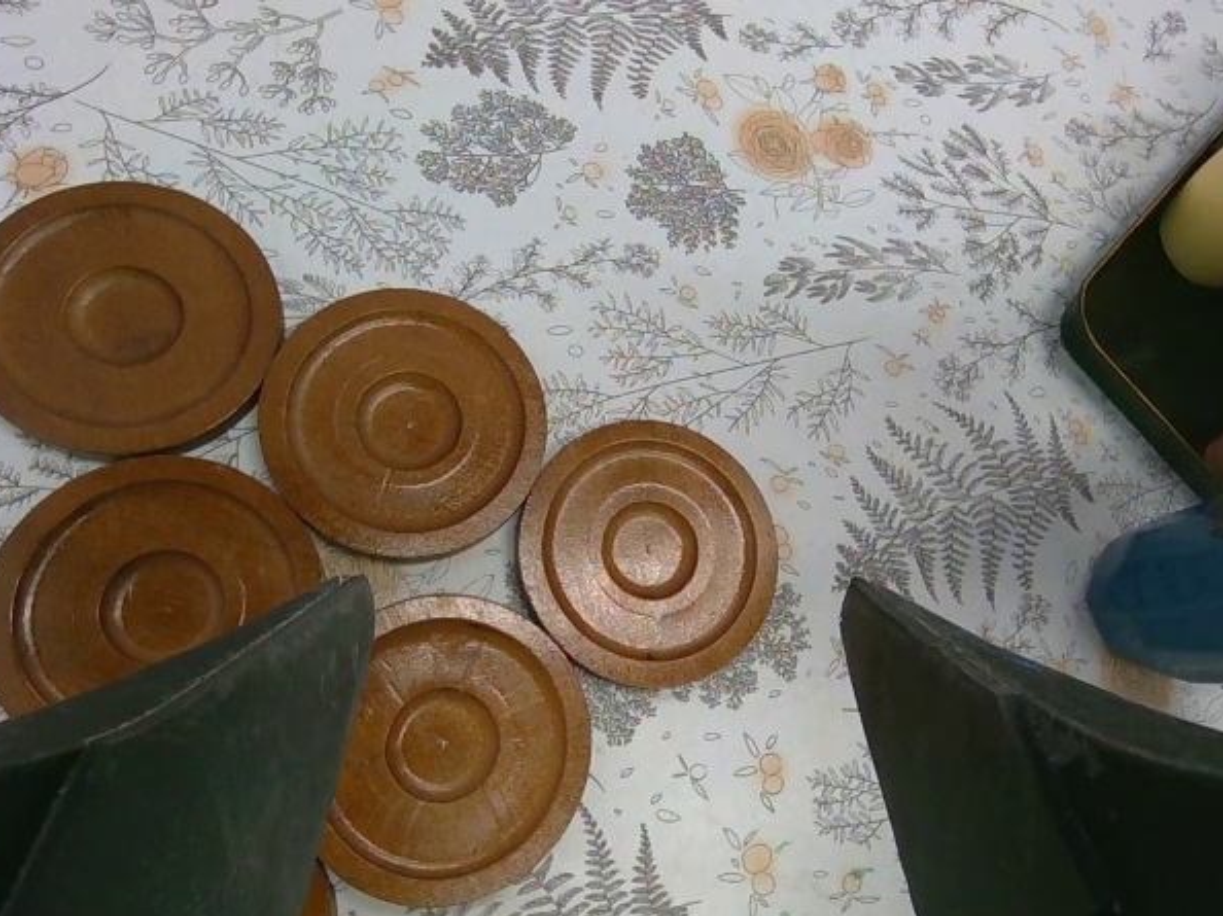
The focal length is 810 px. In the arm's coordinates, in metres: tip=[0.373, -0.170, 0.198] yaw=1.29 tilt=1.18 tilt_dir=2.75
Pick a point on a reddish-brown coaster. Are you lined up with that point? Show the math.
Reddish-brown coaster: pixel (126, 303)
Going straight down, the gripper lands at: (493, 668)
Error right in the picture ≈ -0.145 m
Error up in the picture ≈ 0.130 m
Picture right, in the arm's axes = (cos(yaw), sin(yaw)) = (cos(1.29), sin(1.29)) = (0.277, 0.961)
Picture up, in the arm's axes = (-sin(yaw), cos(yaw)) = (-0.961, 0.277)
Move = error right * picture right + error up * picture up = -0.145 * (0.277, 0.961) + 0.130 * (-0.961, 0.277) = (-0.165, -0.103) m
New position = tip + move = (0.373, -0.170) + (-0.165, -0.103) = (0.208, -0.273) m
Length of the move = sqrt((-0.165)^2 + (-0.103)^2) = 0.195 m
Lined up (within 0.02 m)? 0.195 >= 0.02, so no
